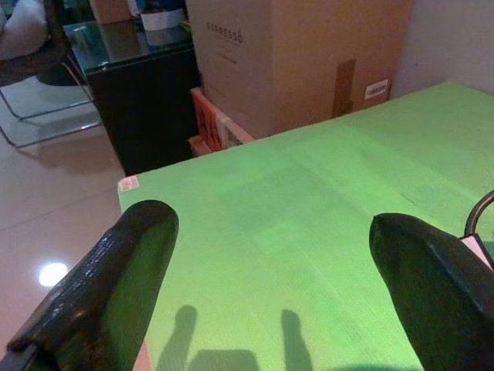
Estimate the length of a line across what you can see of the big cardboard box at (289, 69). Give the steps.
Actual size ≈ 43.2 cm
Edges: (199, 69), (396, 69)
Apparent size = 396 - 199 = 197 px
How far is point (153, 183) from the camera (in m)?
0.375
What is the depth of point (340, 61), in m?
0.542
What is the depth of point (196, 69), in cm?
81.2
